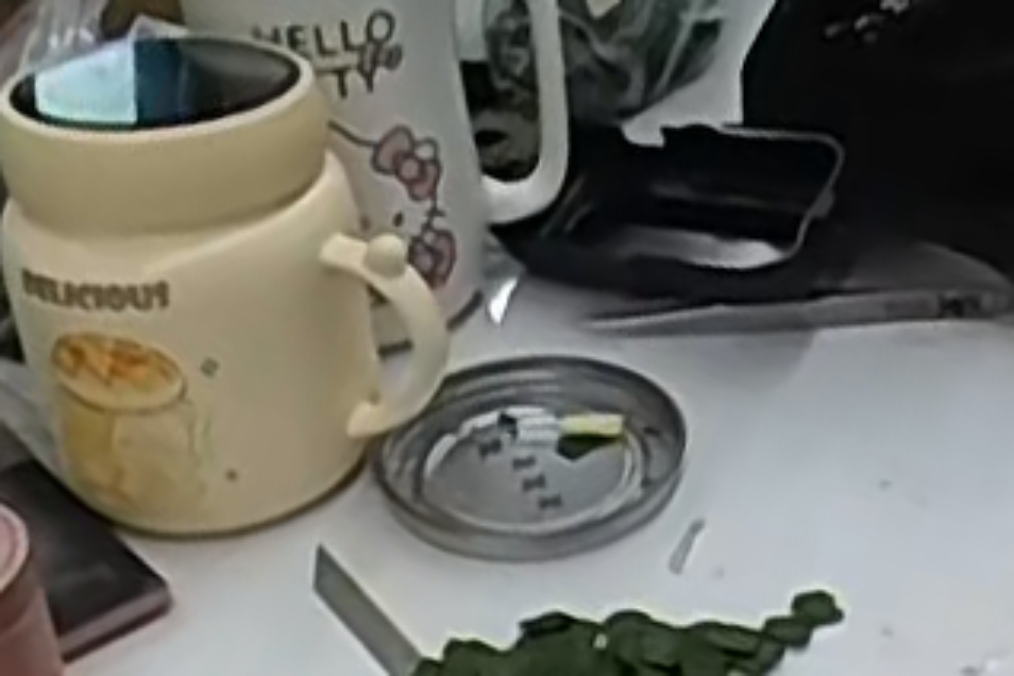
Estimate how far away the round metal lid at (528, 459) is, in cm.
49.4
